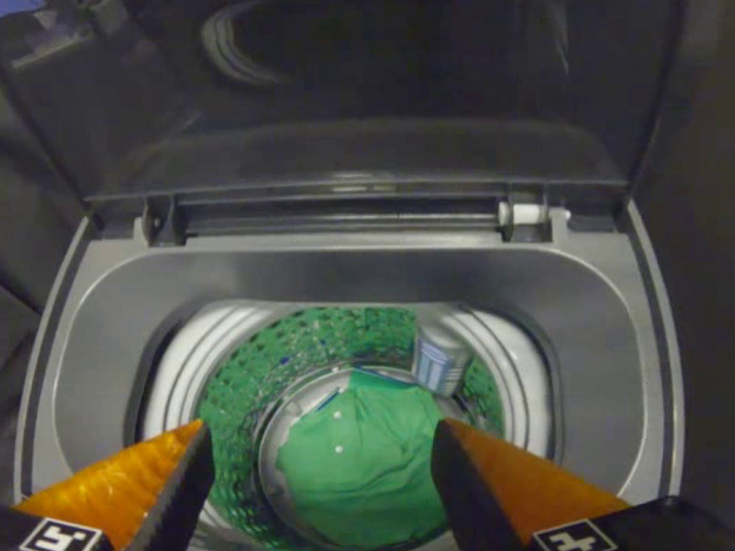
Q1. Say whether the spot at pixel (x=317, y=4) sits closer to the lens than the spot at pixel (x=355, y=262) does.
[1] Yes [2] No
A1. [1]

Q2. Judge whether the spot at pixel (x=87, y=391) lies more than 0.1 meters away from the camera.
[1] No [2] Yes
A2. [2]

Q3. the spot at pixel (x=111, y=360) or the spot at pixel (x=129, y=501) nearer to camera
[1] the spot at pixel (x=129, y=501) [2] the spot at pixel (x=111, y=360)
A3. [1]

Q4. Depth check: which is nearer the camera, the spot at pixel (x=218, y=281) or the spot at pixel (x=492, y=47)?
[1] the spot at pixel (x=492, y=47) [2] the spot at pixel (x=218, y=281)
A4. [1]

